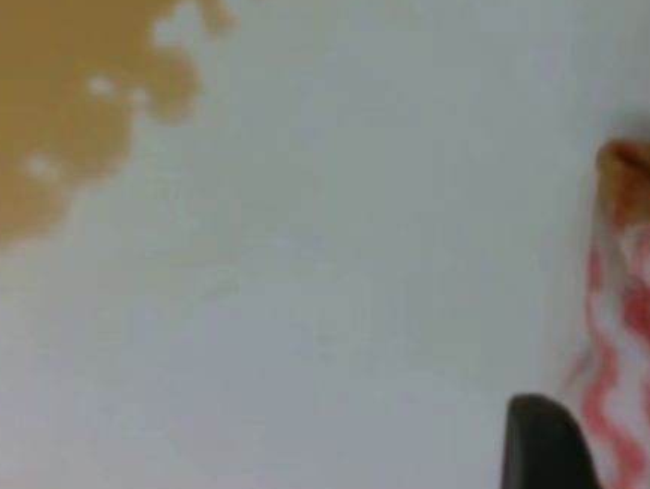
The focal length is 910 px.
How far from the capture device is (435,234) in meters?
0.25

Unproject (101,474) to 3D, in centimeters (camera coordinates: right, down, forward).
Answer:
(-6.1, 6.3, 25.3)

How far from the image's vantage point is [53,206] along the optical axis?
0.830 feet

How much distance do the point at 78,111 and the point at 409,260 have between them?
10.0cm

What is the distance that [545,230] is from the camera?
0.24 m

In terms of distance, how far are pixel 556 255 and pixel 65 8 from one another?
0.493 feet

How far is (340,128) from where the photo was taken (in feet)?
0.82

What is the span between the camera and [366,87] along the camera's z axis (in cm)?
24.8

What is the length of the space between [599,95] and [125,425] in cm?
15.7

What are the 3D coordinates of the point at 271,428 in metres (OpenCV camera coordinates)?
(-0.015, 0.050, 0.250)

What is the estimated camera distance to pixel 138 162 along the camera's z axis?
25.2 cm

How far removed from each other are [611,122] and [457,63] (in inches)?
1.72

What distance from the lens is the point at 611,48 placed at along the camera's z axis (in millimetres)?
244

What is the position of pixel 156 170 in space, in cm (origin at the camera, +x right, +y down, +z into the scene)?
(-4.7, -2.1, 25.2)

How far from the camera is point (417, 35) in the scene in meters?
0.25

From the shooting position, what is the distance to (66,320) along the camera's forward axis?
253 millimetres

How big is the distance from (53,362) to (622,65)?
0.17 metres

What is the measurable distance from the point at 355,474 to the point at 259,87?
0.357ft
